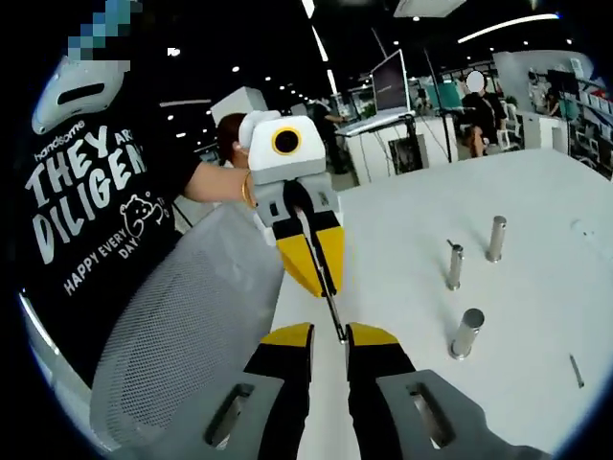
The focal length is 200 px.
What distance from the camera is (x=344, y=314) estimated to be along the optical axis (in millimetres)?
241

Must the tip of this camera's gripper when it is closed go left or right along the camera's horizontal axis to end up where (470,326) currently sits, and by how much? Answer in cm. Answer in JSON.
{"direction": "right", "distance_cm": 10.9}

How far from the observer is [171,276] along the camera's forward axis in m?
0.223

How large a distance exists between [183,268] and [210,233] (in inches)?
3.48

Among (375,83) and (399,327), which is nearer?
(399,327)

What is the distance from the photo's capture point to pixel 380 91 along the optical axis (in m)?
0.699

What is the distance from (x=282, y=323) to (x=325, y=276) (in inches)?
6.72

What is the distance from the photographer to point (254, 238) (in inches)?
15.34

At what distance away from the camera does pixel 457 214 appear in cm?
31.8

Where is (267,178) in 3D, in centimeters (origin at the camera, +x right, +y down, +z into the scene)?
(-5.0, -5.4, 19.0)

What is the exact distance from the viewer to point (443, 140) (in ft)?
5.327

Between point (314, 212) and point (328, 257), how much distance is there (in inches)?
1.90

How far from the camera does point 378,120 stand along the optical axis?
1.952 feet

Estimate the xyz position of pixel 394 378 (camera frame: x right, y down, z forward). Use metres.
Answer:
(0.027, 0.051, 0.055)

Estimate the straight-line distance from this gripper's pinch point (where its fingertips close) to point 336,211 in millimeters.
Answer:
91

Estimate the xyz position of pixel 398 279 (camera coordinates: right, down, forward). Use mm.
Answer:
(108, 61, 257)

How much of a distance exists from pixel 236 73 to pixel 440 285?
445.5 centimetres

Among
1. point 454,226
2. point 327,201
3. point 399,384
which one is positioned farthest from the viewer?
point 454,226

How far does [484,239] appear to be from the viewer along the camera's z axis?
24.3cm

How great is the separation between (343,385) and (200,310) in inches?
8.13

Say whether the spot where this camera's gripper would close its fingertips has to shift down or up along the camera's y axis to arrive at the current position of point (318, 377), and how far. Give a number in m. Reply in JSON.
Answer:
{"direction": "down", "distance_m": 0.091}

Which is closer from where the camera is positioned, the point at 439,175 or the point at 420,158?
the point at 439,175

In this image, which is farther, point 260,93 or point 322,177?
point 260,93

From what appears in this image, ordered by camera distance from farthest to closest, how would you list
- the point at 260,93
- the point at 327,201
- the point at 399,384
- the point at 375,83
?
the point at 260,93 → the point at 375,83 → the point at 327,201 → the point at 399,384

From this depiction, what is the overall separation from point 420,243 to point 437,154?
1995mm

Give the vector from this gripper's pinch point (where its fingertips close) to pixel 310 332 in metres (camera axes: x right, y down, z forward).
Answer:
(-0.008, -0.012, -0.030)

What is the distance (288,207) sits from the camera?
0.616ft
